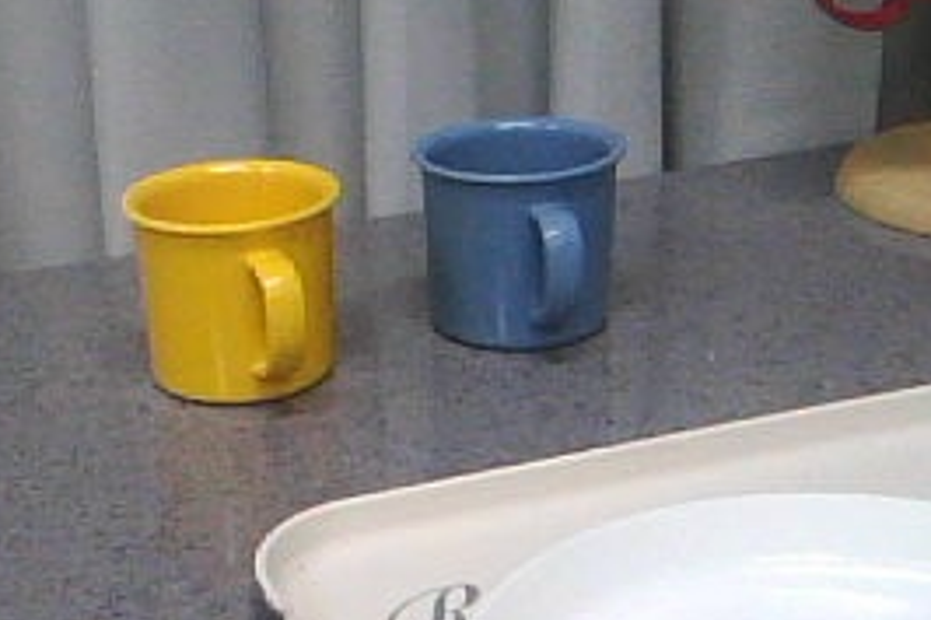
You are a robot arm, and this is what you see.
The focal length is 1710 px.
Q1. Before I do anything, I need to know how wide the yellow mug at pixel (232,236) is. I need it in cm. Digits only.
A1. 6.8

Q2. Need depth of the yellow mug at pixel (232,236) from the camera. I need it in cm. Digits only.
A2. 57.6

